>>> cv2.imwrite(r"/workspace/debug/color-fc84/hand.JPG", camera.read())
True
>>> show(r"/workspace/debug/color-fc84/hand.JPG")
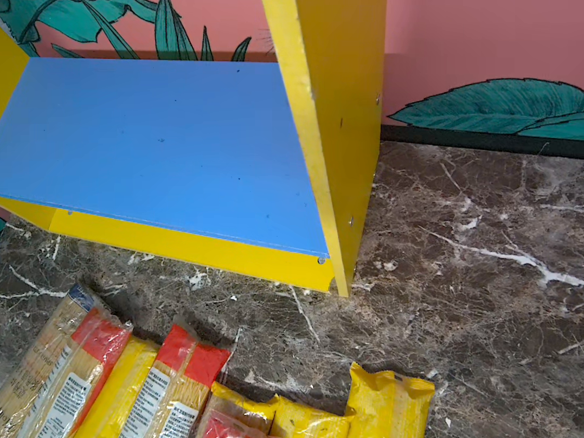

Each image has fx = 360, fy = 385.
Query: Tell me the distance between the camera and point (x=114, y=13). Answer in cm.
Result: 52.7
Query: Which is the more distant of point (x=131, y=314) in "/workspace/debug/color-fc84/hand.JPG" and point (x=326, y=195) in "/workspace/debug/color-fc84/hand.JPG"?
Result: point (x=131, y=314) in "/workspace/debug/color-fc84/hand.JPG"
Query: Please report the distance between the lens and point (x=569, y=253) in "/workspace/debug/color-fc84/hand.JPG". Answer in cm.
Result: 44.1
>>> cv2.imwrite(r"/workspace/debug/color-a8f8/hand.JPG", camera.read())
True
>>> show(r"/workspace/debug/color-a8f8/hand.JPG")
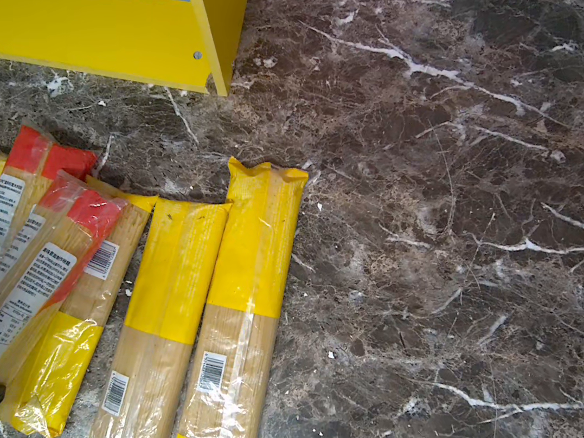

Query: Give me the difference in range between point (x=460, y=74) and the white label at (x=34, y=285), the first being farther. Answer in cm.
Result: 13.0
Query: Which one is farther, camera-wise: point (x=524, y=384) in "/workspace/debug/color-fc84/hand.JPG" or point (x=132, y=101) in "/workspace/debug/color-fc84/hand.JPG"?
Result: point (x=132, y=101) in "/workspace/debug/color-fc84/hand.JPG"
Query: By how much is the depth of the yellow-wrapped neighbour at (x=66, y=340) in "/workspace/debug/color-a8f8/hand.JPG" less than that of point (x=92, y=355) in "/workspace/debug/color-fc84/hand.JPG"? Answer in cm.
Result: 7.5
